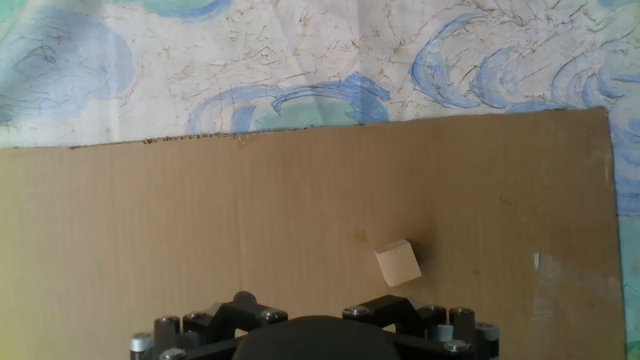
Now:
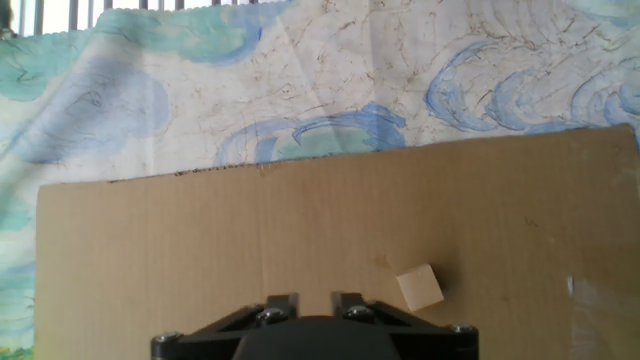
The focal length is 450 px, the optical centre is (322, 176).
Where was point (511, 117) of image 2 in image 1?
[494, 95]
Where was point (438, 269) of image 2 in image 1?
[416, 245]
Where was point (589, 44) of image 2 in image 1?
[575, 23]
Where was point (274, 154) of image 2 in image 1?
[252, 124]
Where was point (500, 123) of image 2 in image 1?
[483, 100]
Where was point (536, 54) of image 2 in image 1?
[523, 30]
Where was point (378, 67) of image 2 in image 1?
[364, 35]
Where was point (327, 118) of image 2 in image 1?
[309, 88]
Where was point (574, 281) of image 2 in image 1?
[540, 257]
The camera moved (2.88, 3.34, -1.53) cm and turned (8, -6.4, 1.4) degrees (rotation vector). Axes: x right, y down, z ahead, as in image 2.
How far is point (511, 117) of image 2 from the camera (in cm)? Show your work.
Same point in image 1: (494, 95)
Lens distortion: small
Without the rotation = (494, 95) rotated by (-8, 6.4, -1.4) degrees = (550, 151)
Disparity in x = 550 − 511 = 39 px
Pixels from centre = 550 − 322 = 228 px
Depth = (focal length × move right − pixels from centre × move ahead) / disparity = (450 × 2.88 − 228 × (-1.53)) / 39 = (1296 − (-348.84)) / 39 = 1644.84 / 39 = 42.2 cm
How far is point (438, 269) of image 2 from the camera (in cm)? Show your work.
Same point in image 1: (416, 245)
Lens distortion: small
Without the rotation = (416, 245) rotated by (-8, 6.4, -1.4) degrees = (477, 311)
Disparity in y = 311 − 269 = 42 px
Pixels from centre = 311 − 176 = 135 px
Depth = (focal length × move down − pixels from centre × move ahead) / disparity = (450 × 3.34 − 135 × (-1.53)) / 42 = (1503 − (-206.55)) / 42 = 1709.55 / 42 = 40.7 cm
